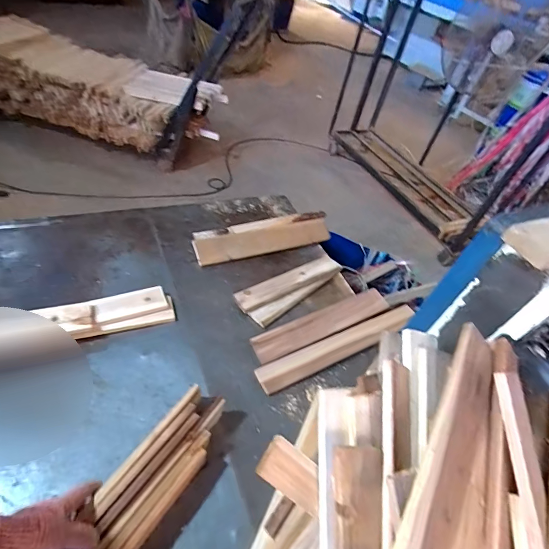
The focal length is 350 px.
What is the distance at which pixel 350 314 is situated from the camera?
37.23 inches

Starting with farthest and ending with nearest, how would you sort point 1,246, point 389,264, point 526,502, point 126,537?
point 389,264 > point 1,246 > point 126,537 > point 526,502

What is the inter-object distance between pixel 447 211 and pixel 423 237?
46.0cm

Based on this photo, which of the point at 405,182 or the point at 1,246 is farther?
the point at 405,182

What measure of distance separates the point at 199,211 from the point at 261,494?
0.810 m

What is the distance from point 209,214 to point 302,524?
86.8 centimetres

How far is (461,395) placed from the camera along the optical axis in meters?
0.473

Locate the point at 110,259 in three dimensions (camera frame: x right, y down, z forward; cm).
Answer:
(-44.9, -4.0, 96.3)

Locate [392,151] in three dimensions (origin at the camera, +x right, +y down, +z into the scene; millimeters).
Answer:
(904, -941, 2696)

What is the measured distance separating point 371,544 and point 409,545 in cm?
7.9

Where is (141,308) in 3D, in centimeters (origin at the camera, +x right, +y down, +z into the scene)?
(-31.6, 8.1, 83.5)

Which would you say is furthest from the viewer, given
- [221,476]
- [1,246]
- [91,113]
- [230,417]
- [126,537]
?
[91,113]

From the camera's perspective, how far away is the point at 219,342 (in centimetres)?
82.8

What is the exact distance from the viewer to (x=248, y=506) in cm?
61.8

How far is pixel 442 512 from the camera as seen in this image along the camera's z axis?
0.386 metres

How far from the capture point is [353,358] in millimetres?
869

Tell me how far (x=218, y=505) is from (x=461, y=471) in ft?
1.343

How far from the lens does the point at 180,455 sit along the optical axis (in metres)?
0.604

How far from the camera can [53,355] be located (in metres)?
0.738

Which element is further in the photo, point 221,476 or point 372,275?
point 372,275

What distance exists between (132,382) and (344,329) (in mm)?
514

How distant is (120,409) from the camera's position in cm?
70.4

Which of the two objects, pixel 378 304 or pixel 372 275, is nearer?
pixel 378 304
